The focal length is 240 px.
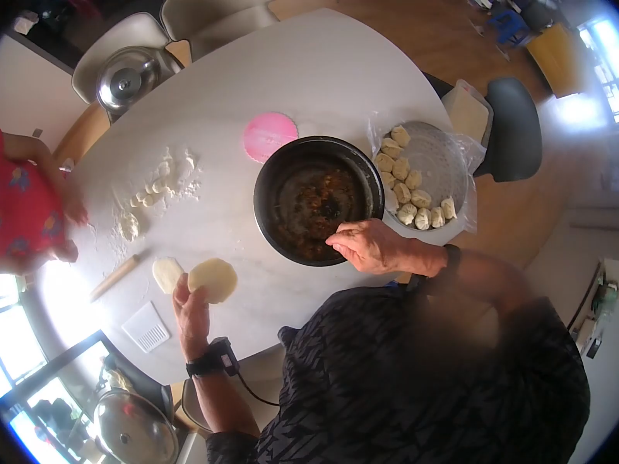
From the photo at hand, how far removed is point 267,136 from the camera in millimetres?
534

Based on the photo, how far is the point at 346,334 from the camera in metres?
0.310

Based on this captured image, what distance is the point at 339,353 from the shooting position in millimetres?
277

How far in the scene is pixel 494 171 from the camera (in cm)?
73.9

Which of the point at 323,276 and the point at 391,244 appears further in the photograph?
the point at 323,276

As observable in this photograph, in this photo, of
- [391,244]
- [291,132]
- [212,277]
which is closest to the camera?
[391,244]

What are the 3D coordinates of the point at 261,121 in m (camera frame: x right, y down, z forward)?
(-0.120, -0.268, 0.529)

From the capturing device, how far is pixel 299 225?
0.556m

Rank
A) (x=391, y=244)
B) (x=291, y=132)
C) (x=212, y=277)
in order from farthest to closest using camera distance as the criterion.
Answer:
(x=291, y=132), (x=212, y=277), (x=391, y=244)

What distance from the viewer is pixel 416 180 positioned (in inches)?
21.11

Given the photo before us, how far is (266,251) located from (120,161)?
0.517 meters

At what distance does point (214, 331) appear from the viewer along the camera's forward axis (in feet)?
1.843

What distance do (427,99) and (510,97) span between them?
602 millimetres

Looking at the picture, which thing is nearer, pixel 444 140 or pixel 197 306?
pixel 197 306

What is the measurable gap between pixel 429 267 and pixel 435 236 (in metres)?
0.259

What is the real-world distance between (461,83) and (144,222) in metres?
1.304

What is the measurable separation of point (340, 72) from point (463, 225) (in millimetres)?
514

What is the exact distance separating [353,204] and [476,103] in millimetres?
836

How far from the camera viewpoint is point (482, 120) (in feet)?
2.479

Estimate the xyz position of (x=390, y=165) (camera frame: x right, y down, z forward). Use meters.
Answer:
(0.195, -0.161, 0.535)

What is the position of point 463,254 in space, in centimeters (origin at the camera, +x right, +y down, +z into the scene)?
(25.0, 4.0, 32.7)

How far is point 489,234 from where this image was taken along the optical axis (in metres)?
1.649
